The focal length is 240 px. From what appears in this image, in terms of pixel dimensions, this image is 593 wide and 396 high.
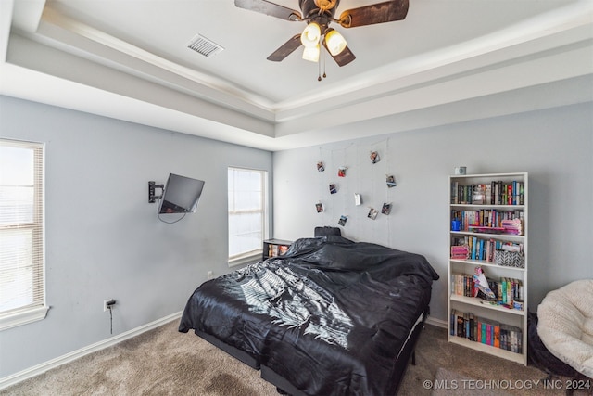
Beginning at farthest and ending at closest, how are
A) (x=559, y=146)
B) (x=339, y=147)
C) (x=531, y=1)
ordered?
1. (x=339, y=147)
2. (x=559, y=146)
3. (x=531, y=1)

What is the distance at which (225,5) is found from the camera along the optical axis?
1.56 meters

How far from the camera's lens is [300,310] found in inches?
76.7

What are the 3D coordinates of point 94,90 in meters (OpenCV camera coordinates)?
(-1.59, -0.85, 1.92)

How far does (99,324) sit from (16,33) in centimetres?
249

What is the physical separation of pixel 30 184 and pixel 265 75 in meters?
2.30

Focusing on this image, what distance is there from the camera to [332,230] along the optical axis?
11.7 ft

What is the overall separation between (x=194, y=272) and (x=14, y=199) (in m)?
1.86

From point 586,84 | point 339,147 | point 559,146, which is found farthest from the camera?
point 339,147

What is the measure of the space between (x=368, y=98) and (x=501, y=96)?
113 cm

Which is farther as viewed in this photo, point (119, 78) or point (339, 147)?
point (339, 147)

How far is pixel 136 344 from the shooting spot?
98.8 inches

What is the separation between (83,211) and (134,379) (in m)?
1.58

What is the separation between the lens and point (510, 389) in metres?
1.88

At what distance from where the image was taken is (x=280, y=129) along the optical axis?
3352 millimetres

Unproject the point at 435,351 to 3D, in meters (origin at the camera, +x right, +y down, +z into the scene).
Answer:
(1.35, 1.49, 2.37)

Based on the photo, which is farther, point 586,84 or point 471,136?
point 471,136

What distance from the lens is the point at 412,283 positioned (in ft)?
8.00

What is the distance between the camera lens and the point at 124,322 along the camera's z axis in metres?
2.61

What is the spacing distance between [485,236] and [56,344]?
4.26 m

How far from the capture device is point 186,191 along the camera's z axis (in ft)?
9.41

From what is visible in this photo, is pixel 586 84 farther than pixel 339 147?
No

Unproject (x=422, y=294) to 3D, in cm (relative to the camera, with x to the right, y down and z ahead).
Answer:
(117, 90, 228)
